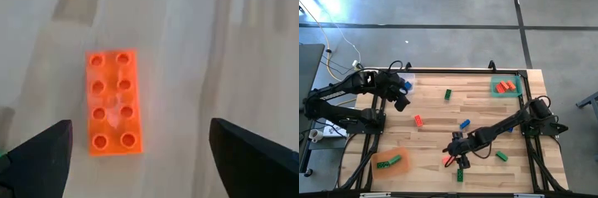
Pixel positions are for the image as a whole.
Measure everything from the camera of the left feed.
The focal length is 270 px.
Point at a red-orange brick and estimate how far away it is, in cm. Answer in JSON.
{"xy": [114, 102], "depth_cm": 16.1}
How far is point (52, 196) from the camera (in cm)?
8.3
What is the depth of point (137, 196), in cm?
16.8
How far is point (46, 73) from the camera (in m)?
0.190
